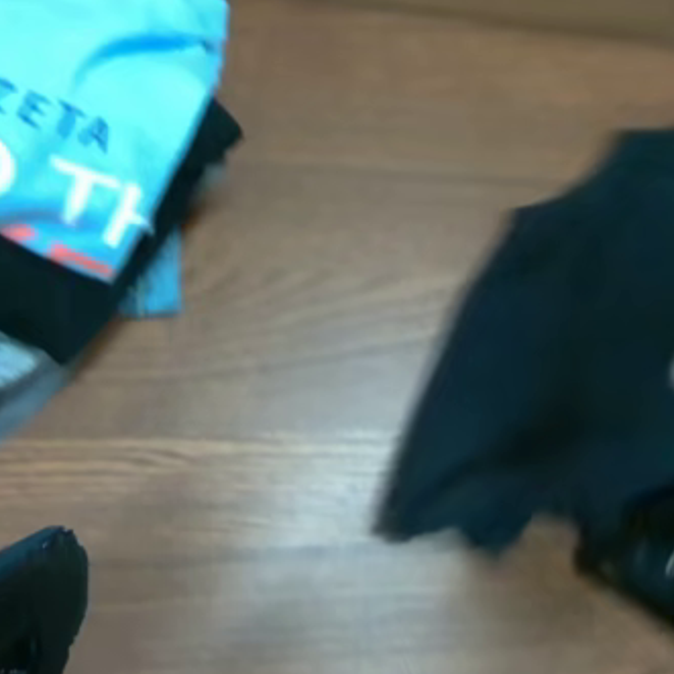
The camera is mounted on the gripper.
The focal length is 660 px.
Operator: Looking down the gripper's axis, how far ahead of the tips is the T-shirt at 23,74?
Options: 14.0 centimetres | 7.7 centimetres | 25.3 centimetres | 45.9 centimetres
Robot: 25.3 centimetres
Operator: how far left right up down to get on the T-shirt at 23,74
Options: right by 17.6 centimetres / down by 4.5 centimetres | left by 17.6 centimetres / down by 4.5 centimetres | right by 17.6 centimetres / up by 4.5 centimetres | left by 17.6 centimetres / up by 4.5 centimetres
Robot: left by 17.6 centimetres / up by 4.5 centimetres
